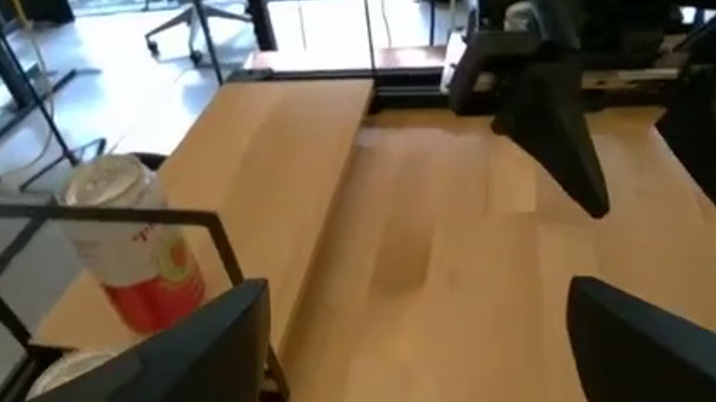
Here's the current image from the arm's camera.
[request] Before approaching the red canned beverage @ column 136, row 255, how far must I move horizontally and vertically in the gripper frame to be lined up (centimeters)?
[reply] 15.1 centimetres left, 9.6 centimetres down.
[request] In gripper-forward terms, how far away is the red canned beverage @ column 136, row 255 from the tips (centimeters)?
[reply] 22.2 centimetres.
